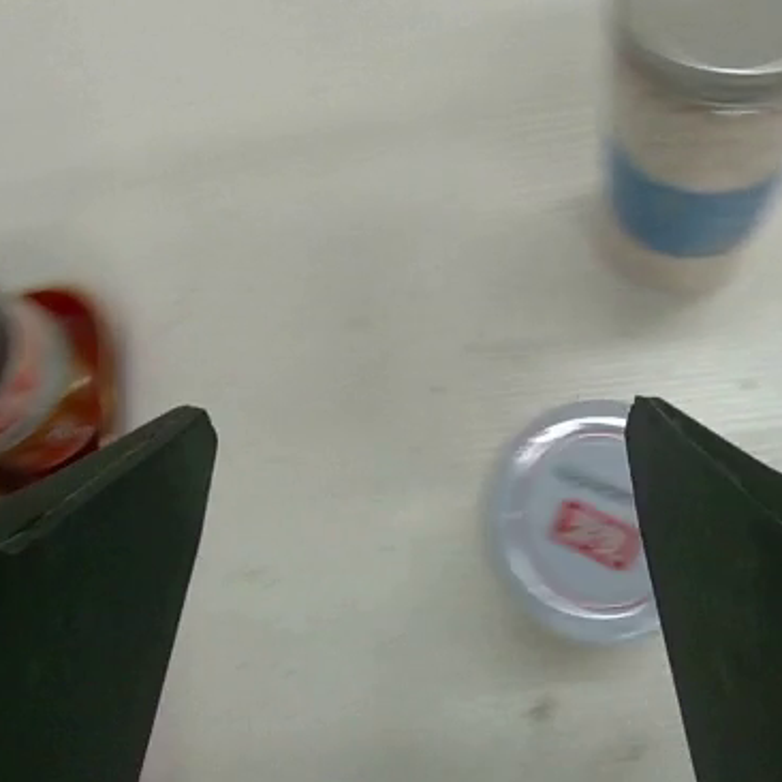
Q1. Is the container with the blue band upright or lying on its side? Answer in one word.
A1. Upright

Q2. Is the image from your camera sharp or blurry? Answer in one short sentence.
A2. The image is blurry, especially around the objects on the surface.

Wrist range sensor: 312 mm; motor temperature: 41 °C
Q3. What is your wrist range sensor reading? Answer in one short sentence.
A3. My wrist range sensor reads 312 mm.

Q4. How far is the spot at (x=584, y=518) from where the fingertips are?
A4. 3.3 inches

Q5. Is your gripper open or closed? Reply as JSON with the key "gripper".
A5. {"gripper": "open"}

